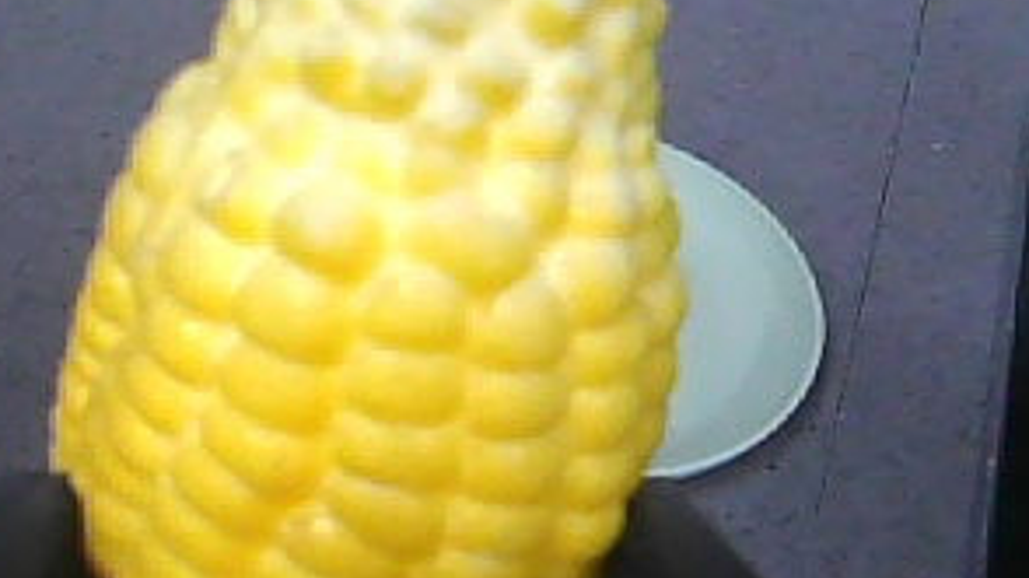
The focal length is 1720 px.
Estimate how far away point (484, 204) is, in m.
0.099
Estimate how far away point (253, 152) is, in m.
0.103
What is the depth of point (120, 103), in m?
0.799
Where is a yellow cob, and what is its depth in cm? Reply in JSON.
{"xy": [369, 366], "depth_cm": 9.9}
